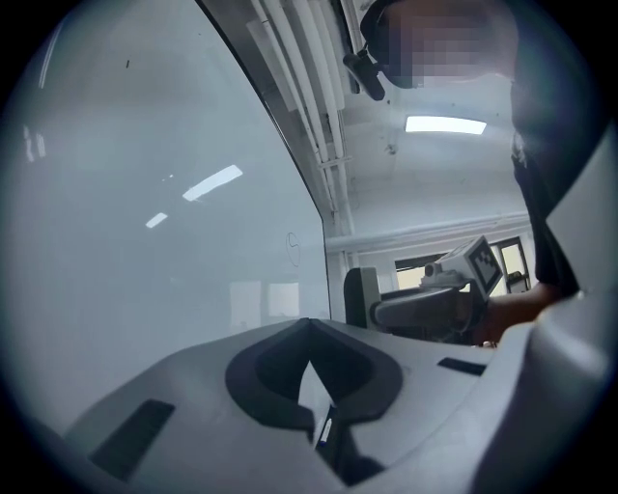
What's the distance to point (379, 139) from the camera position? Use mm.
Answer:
That's 1734 millimeters.
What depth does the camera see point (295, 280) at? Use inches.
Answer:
Close to 12.8 inches.
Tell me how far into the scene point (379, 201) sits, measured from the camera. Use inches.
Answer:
Point (379, 201) sits about 93.9 inches away.
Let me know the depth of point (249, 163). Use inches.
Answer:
That's 8.1 inches.
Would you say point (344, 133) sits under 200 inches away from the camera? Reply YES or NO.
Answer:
YES
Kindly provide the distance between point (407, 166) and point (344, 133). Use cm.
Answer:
Somewhere around 143.8 centimeters.
